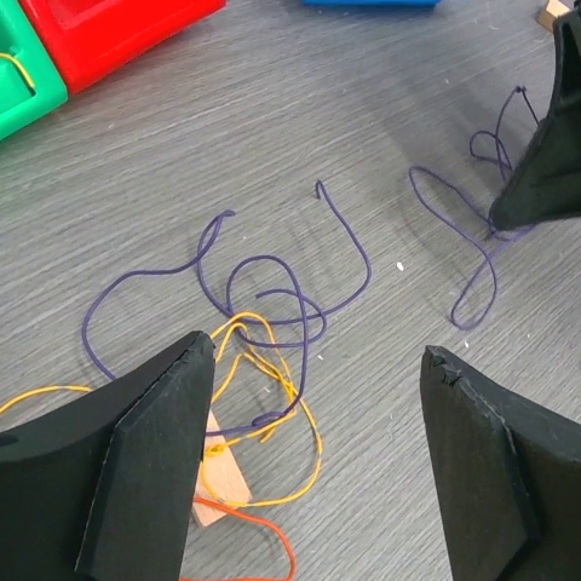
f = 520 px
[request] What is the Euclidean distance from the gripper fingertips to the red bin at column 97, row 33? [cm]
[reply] 21 cm
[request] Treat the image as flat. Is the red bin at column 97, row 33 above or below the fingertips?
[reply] above
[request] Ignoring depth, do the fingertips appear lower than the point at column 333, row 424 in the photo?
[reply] no
